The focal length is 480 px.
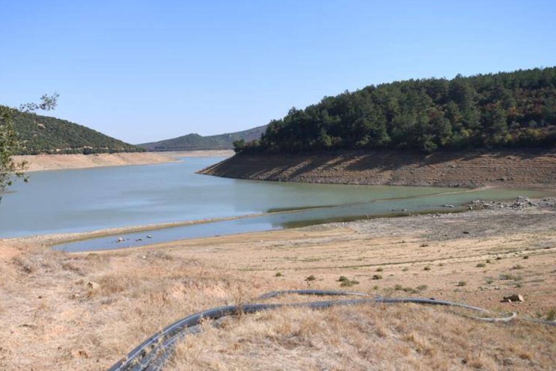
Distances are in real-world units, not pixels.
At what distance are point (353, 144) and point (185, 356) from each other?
6301 centimetres

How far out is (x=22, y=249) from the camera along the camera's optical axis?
12329 mm

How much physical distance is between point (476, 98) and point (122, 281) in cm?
7250

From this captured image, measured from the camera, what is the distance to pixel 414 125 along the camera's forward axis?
2404 inches

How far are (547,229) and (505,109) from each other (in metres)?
46.5

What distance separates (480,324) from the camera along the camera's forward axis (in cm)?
826

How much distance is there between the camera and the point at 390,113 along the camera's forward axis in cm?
7281

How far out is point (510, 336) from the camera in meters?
7.69

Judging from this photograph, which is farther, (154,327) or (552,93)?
(552,93)

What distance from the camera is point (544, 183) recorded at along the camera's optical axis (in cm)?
4570

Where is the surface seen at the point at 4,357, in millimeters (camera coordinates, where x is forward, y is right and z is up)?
(5788, -3461, -2180)

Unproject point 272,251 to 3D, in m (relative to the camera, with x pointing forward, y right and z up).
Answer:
(20.22, -0.24, -2.80)

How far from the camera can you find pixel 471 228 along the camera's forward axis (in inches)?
977

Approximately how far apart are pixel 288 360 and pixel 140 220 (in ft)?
91.0

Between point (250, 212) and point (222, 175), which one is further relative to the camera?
point (222, 175)

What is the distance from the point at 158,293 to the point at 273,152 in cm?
6603

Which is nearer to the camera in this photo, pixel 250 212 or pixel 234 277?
pixel 234 277

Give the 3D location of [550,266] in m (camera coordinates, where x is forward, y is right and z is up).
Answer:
(14.45, 7.81, -2.32)

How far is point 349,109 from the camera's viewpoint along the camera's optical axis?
7483 cm

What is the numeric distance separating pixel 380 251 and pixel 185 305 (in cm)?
1253

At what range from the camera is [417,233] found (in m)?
24.2

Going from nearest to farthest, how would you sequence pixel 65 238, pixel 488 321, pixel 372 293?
pixel 488 321 → pixel 372 293 → pixel 65 238

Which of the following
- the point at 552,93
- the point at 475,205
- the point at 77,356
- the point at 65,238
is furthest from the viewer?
the point at 552,93
